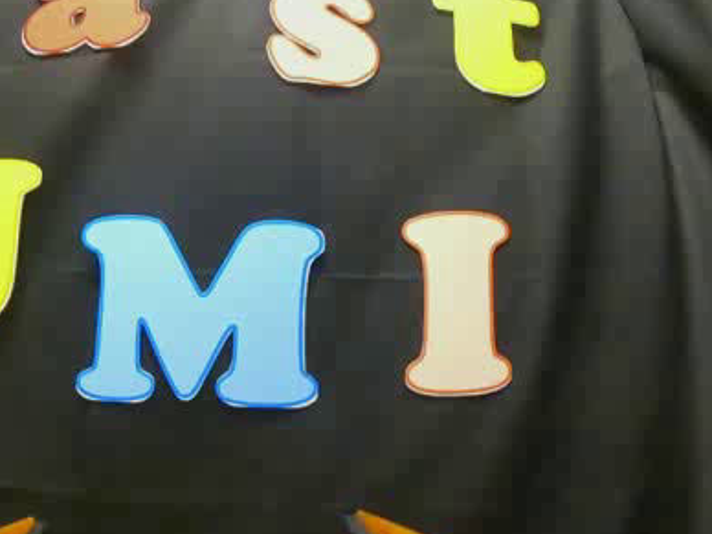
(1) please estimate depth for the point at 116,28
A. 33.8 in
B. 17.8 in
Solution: A
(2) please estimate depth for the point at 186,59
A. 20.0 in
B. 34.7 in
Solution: B
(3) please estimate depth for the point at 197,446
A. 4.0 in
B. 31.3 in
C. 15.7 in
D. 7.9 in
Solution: B
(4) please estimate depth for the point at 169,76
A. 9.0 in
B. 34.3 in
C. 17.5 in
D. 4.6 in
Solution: B
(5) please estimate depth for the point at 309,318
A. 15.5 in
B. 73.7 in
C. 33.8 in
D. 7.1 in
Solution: C
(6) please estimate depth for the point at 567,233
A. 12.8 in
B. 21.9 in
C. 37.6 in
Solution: C
